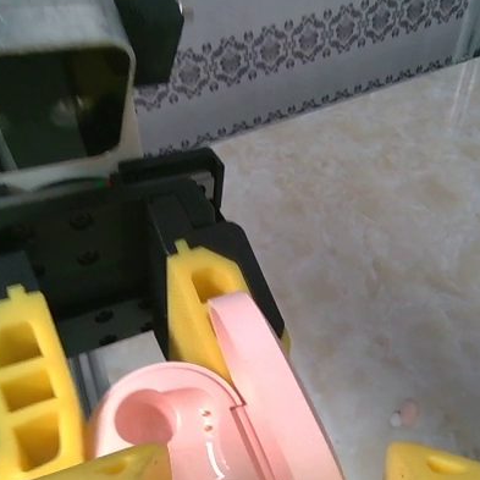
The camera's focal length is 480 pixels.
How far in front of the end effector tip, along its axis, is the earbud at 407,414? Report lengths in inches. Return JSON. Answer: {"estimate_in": 10.7}
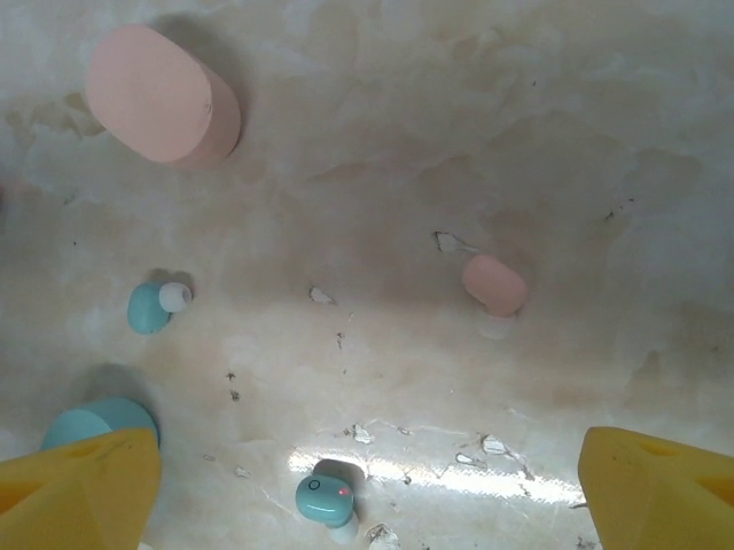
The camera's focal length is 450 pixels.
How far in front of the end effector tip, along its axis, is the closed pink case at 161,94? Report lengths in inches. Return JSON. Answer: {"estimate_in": 4.0}
